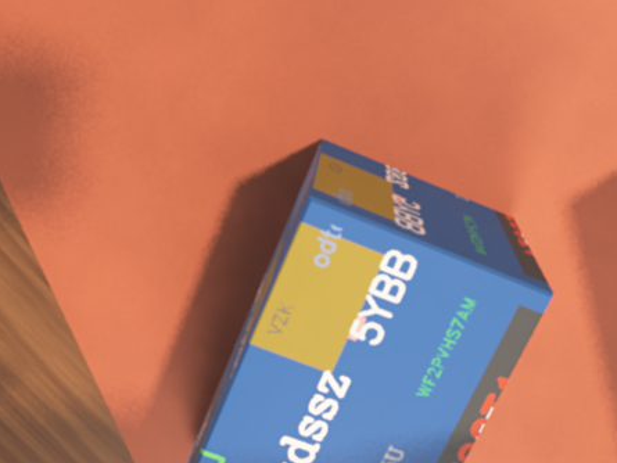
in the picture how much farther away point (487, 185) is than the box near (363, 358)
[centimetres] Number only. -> 4.2
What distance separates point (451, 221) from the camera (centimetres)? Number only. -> 20.5
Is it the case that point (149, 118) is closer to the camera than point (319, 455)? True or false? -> False
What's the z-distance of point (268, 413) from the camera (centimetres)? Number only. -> 19.8
